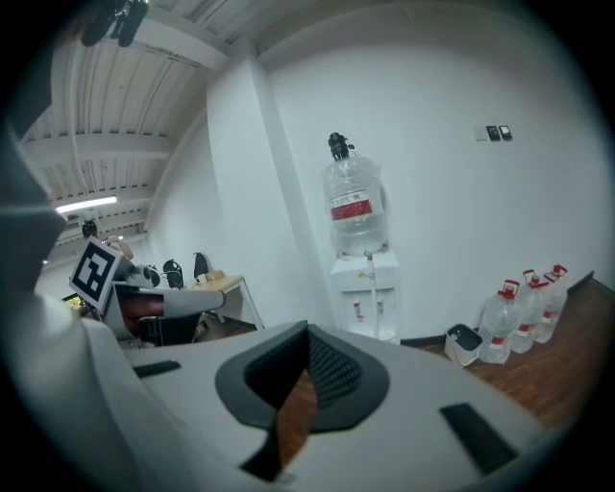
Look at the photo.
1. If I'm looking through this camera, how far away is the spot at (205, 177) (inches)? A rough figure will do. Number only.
52
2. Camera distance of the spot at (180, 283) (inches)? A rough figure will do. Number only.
69
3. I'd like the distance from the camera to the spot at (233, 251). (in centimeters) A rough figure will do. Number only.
135
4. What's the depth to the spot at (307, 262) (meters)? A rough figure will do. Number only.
0.82
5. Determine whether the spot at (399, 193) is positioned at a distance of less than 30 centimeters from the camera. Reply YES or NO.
NO
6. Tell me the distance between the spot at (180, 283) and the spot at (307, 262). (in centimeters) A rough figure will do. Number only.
223
